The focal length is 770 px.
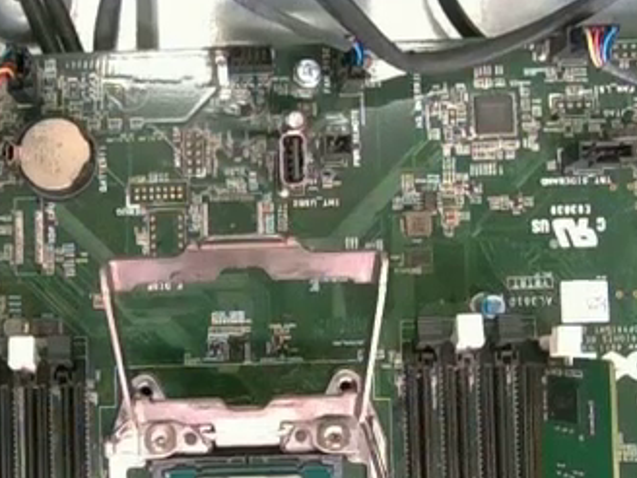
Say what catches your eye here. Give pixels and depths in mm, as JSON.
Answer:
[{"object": "cpu cover", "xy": [245, 267], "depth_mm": 207}, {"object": "green motherboard", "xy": [179, 185], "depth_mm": 214}]

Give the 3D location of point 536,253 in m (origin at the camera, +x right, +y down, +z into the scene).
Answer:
(0.059, 0.004, 0.223)

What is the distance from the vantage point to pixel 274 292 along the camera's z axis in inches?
8.40

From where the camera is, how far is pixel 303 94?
220 millimetres

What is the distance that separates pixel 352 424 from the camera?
0.207 m

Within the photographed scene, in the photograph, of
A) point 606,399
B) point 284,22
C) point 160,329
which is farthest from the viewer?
point 284,22

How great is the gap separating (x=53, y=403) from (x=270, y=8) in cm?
12.9

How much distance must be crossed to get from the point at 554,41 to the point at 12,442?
0.187m

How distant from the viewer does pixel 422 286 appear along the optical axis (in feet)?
0.716

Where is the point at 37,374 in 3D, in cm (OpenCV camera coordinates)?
(-7.4, 3.6, 19.5)

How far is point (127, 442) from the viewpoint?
0.201 metres

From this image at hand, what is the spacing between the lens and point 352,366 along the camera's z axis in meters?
0.214

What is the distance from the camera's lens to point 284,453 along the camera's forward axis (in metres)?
0.205

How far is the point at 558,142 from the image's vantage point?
227mm

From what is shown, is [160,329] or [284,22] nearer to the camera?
[160,329]

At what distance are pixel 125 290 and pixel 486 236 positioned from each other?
10.1 cm

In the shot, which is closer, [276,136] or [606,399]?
[606,399]

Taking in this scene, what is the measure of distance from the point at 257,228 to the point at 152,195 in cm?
3.1
